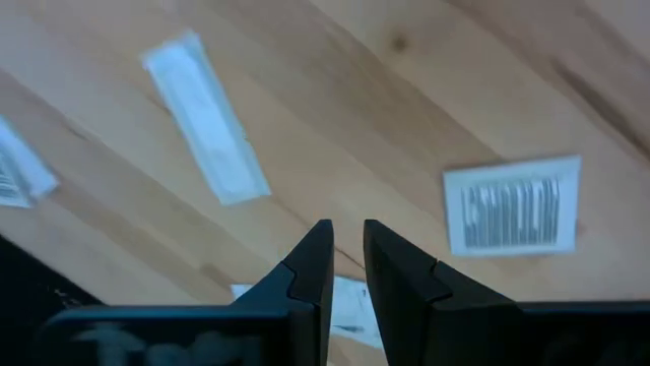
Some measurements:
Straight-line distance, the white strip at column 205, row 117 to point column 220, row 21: 48 mm.
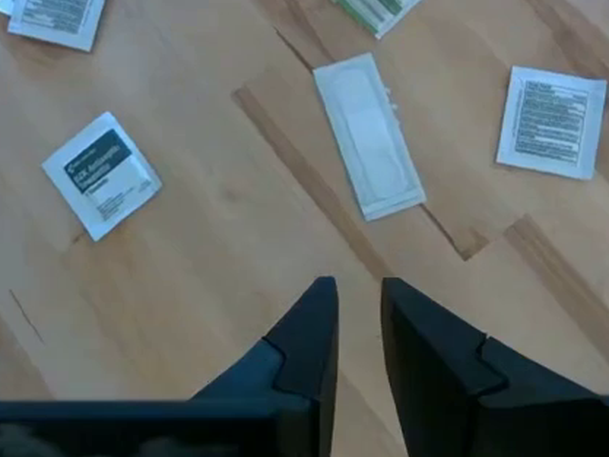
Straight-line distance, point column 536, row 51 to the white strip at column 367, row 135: 106 mm.
